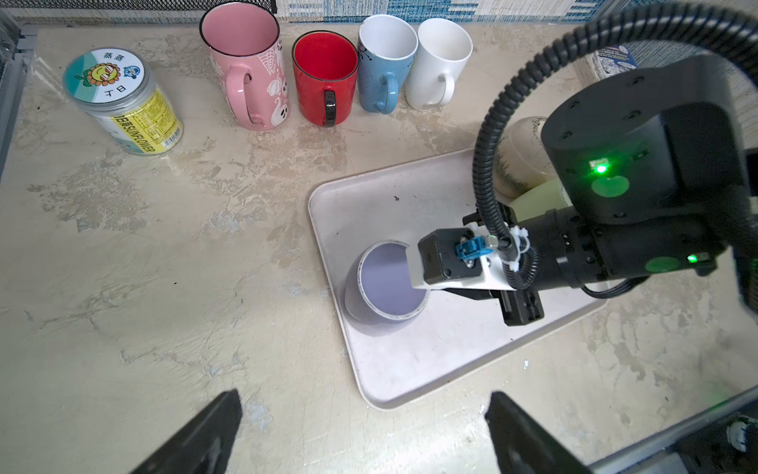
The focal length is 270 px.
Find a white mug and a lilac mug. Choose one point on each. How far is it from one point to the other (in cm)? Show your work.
White mug: at (446, 45), depth ≈ 40.9 cm
Lilac mug: at (241, 35), depth ≈ 33.7 cm
Gap in the image plane ≈ 28.6 cm
Depth gap = 40.9 - 33.7 = 7.2 cm
Total distance = √(gap in the image plane² + depth gap²) = √(28.6² + 7.2²) = 29.5 cm
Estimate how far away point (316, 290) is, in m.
0.327
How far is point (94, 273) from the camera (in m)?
0.298
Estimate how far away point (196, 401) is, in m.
0.272
